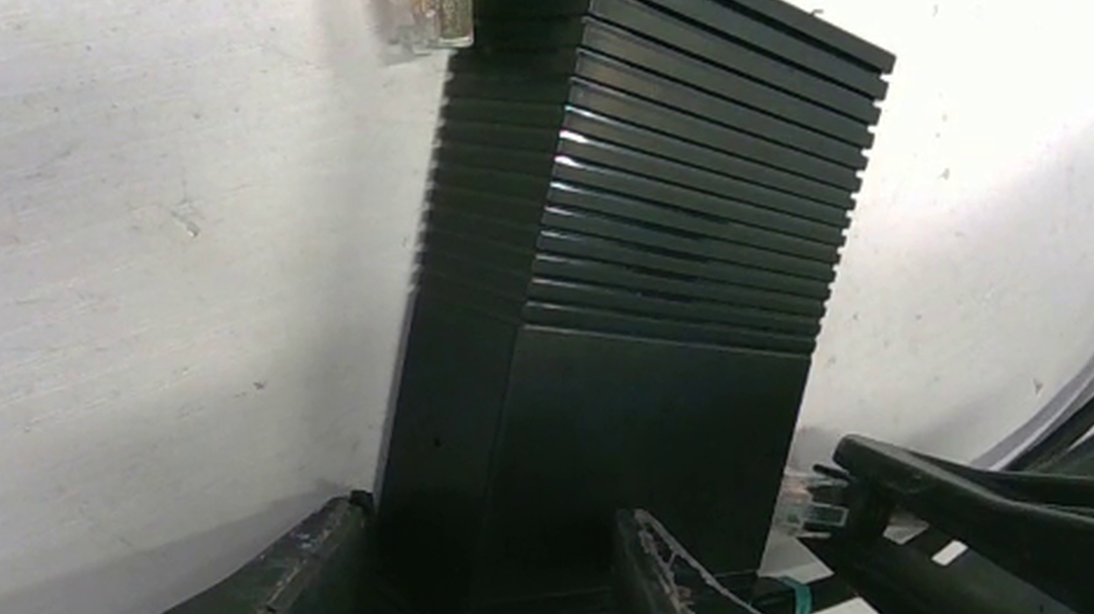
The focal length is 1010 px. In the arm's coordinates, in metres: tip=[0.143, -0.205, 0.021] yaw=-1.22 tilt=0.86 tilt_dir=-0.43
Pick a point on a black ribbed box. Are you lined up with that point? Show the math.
Black ribbed box: at (663, 103)
Spot straight below the gripper: (488, 524)
Gap right in the image ≈ 0.023 m
Gap up in the image ≈ 0.059 m
Image right, in the arm's axes = (cos(yaw), sin(yaw)) = (cos(-1.22), sin(-1.22)) = (0.344, -0.939)
Image up, in the arm's axes = (-sin(yaw), cos(yaw)) = (0.939, 0.344)
Move = gap right × image right + gap up × image up = 0.023 × (0.344, -0.939) + 0.059 × (0.939, 0.344) = (0.063, -0.001) m
Target = tip + move = (0.143, -0.205) + (0.063, -0.001) = (0.206, -0.206) m
Length of the move = √(0.063² + (-0.001)²) = 0.063 m
Lined up (within 0.02 m)? 0.063 ≥ 0.02, so no
